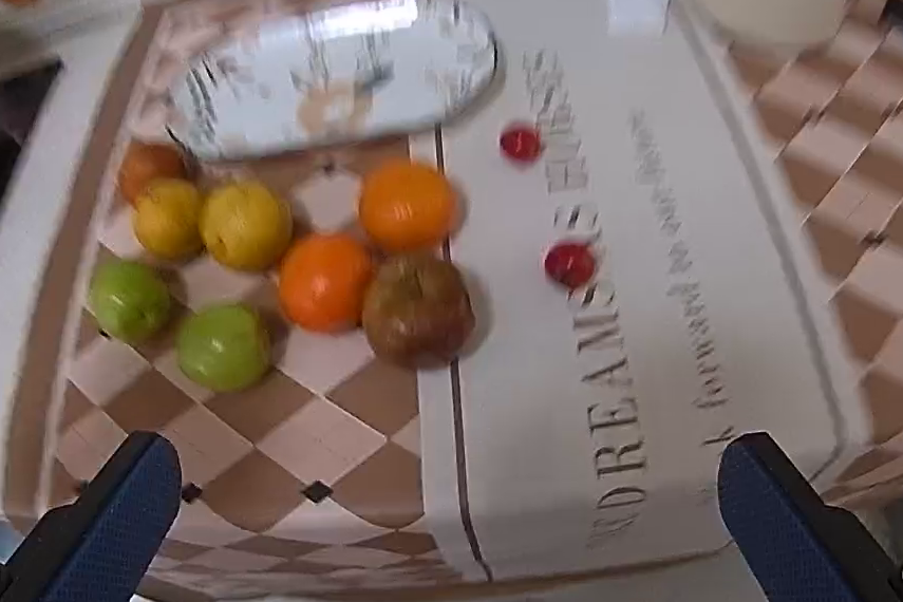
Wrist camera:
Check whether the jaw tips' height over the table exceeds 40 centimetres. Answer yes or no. no
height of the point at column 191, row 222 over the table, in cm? 3.3 centimetres
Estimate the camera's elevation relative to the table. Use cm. 35.7 centimetres
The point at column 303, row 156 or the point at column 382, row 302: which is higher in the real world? the point at column 382, row 302
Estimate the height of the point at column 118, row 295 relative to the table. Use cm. 4.2 centimetres
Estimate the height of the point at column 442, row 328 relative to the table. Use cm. 3.8 centimetres
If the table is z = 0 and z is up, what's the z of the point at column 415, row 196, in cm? 4.0 centimetres
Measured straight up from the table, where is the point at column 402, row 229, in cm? 3.2 centimetres
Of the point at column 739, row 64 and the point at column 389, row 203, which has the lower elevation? the point at column 739, row 64
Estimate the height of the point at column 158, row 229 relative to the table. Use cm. 4.1 centimetres
